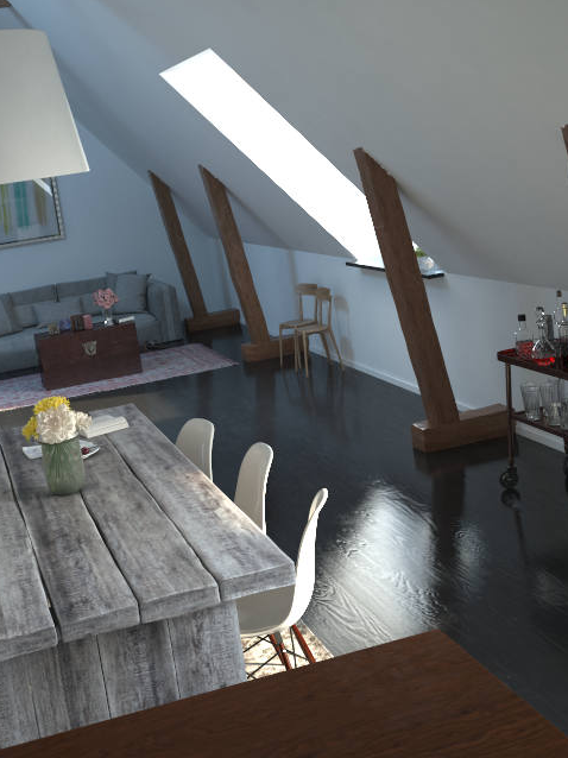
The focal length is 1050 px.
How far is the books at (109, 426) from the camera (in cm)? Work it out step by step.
Edge pixels: (84, 434), (128, 423)
Physical size ~ 20.7 cm
Apparent size = sqrt((128 - 84)**2 + (434 - 423)**2) = 45 px
Depth = focal length * physical size / apparent size = 1050 * 20.7 / 45 = 483.0 cm
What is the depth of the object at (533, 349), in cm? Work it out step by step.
Edge pixels: (513, 348), (557, 353)
Physical size ~ 22.0 cm
Apparent size = sqrt((557 - 513)**2 + (353 - 348)**2) = 44 px
Depth = focal length * physical size / apparent size = 1050 * 22.0 / 44 = 525.0 cm
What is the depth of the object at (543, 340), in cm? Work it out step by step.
Edge pixels: (543, 308), (537, 364)
Physical size ~ 27.5 cm
Apparent size = sqrt((543 - 537)**2 + (364 - 308)**2) = 56 px
Depth = focal length * physical size / apparent size = 1050 * 27.5 / 56 = 515.6 cm
